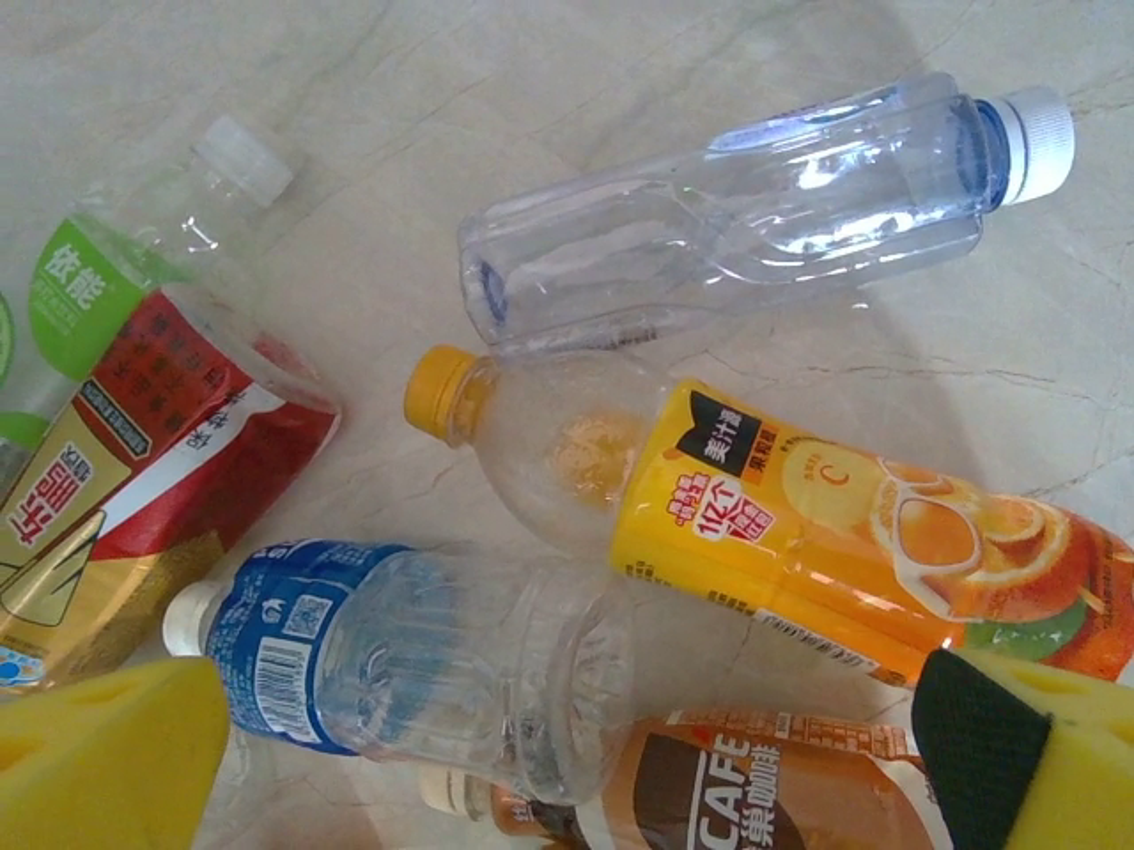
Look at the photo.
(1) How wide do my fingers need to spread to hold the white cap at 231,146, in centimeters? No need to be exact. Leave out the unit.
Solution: 2
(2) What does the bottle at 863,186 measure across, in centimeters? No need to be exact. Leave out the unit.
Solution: 6
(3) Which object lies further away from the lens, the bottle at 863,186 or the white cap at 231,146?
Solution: white cap
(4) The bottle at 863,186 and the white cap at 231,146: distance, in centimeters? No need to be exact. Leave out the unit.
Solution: 22
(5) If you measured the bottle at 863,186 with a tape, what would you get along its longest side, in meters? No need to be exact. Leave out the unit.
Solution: 0.18
